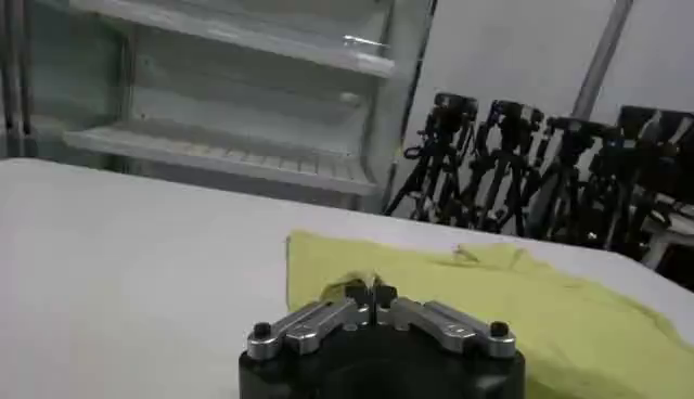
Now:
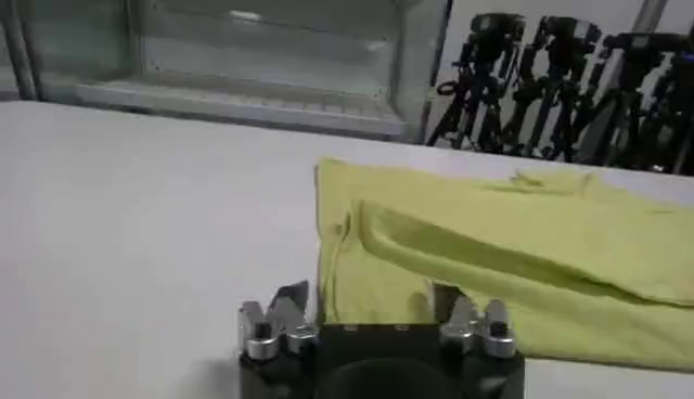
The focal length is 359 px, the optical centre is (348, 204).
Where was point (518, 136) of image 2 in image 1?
[475, 199]
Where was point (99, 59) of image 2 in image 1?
[87, 106]
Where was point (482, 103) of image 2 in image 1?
[442, 169]
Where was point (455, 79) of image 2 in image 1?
[420, 145]
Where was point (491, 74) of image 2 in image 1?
[451, 144]
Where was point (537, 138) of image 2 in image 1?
[492, 202]
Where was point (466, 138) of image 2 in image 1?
[428, 198]
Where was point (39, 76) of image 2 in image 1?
[29, 119]
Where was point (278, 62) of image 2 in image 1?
[258, 118]
